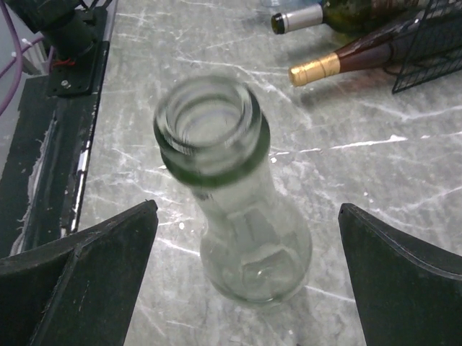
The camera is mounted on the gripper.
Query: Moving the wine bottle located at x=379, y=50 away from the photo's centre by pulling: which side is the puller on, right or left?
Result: right
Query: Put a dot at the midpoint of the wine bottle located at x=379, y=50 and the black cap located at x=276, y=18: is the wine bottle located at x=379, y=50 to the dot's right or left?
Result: right
